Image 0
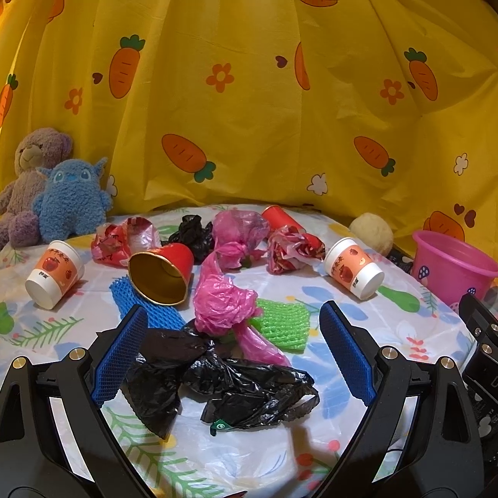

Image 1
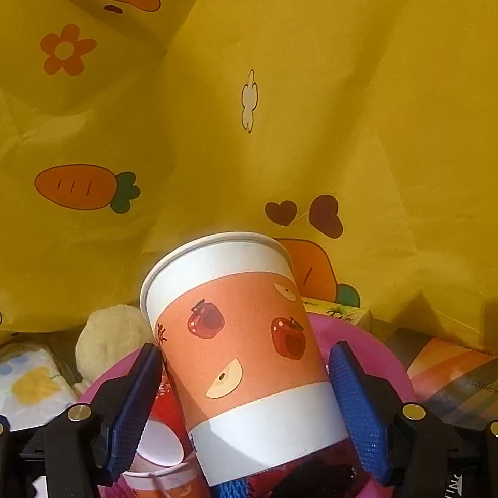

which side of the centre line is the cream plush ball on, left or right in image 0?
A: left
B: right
B: right
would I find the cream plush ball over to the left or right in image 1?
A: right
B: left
B: left
